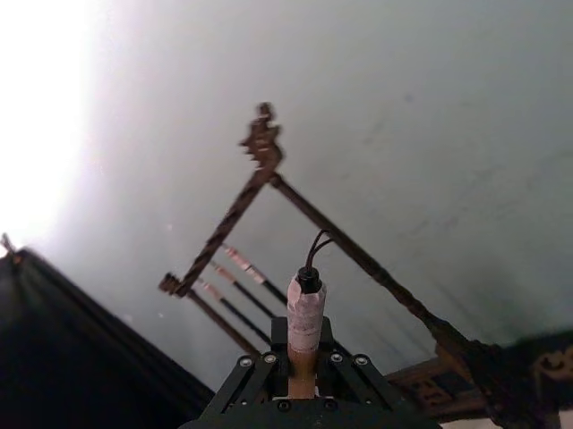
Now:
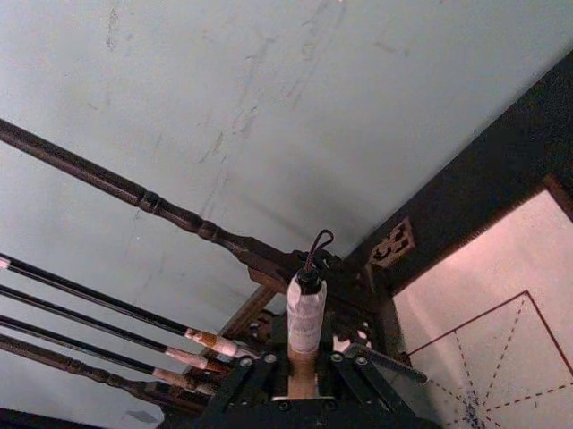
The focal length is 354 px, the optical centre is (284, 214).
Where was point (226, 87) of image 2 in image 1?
[445, 190]
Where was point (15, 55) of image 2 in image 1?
[296, 136]
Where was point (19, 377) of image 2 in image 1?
[181, 336]
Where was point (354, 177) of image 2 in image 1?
[538, 285]
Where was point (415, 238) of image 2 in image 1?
out of view
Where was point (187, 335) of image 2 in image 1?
hidden
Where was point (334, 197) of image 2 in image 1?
[511, 296]
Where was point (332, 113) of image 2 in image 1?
[536, 231]
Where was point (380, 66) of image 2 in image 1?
out of view
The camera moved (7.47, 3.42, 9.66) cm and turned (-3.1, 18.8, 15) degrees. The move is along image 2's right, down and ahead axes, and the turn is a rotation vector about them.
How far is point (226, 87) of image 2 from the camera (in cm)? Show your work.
Match in image 1: (445, 190)
Lens distortion: small
Corrected for the turn = (445, 190) rotated by (3.1, -18.8, -15) degrees = (308, 150)
Shift in x = 308 − 226 = 82 px
Pixels from centre = 308 − 284 = 24 px
Depth = (focal length × move right − pixels from centre × move ahead) / shift = (354 × 7.47 − 24 × 9.66) / 82 = (2644.38 − 231.84) / 82 = 2412.54 / 82 = 29.4 cm
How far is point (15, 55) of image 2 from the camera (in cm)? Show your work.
Match in image 1: (296, 136)
Lens distortion: small
Corrected for the turn = (296, 136) rotated by (3.1, -18.8, -15) degrees = (152, 126)
Shift in x = 152 − 15 = 137 px
Pixels from centre = 152 − 284 = -132 px
Depth = (focal length × move right − pixels from centre × move ahead) / shift = (354 × 7.47 − (-132) × 9.66) / 137 = (2644.38 − (-1275.12)) / 137 = 3919.5 / 137 = 28.6 cm
